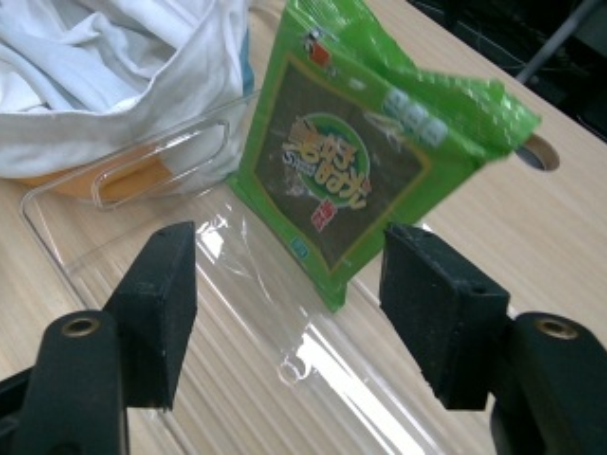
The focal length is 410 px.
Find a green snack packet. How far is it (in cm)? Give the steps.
Location: (376, 131)
Edge pixels: (277, 38), (429, 207)
Span in the image = √((429 - 277)² + (207 - 38)²) = 227 px
True span ≈ 10.4 cm
Distance from the camera = focal length × true span / span in the image = 410 × 10.4 / 227 = 18.8 cm
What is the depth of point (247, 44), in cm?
28.8
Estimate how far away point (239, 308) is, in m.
0.252
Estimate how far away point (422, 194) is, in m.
0.176
